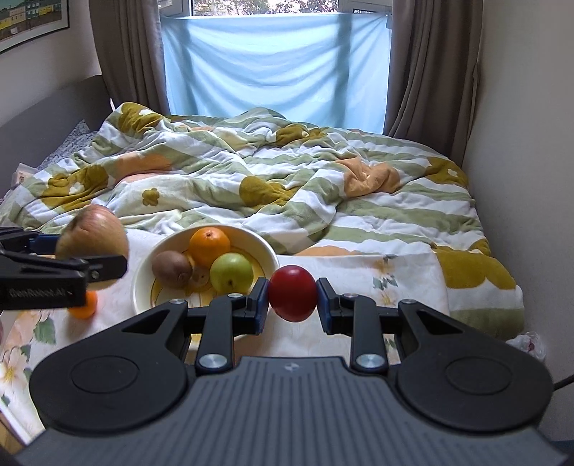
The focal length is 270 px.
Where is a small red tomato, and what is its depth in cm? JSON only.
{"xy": [291, 290], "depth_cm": 12.4}
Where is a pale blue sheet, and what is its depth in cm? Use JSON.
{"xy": [318, 68], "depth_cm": 125.6}
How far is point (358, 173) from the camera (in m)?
0.846
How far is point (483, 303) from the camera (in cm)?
40.1
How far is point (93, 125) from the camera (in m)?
1.217
